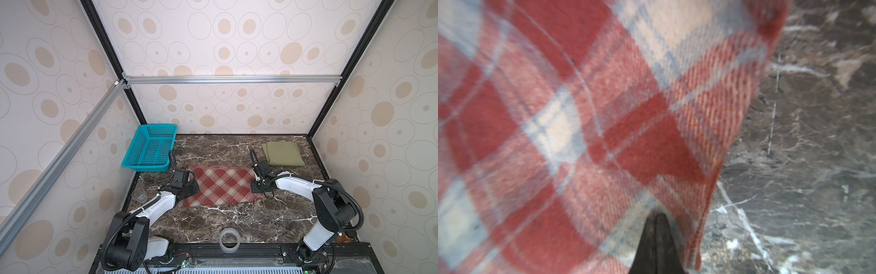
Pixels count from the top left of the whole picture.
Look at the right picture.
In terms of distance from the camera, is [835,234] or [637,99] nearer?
[637,99]

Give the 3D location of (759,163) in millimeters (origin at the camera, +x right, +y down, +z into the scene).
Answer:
(69, 18, 103)

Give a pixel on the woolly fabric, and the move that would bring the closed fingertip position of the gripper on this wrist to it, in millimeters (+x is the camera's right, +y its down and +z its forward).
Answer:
(579,118), offset (-43, -60, -7)

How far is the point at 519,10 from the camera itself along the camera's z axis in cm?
7.5

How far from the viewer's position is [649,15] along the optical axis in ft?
0.23

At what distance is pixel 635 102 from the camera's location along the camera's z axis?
0.263ft

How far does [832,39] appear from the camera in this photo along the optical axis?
0.292ft

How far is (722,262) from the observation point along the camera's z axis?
0.12 meters

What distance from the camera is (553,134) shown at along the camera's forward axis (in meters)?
0.09

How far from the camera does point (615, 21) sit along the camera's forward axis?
0.07 m

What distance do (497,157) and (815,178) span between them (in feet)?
0.68

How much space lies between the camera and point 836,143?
96mm

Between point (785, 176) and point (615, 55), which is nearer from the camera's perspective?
point (615, 55)

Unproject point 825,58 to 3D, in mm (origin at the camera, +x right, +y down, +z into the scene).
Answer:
(100, -43, 91)

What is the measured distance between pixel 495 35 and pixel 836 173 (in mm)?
215

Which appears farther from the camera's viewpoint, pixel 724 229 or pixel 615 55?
pixel 724 229

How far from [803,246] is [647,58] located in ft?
0.51

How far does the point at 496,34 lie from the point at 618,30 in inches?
2.69
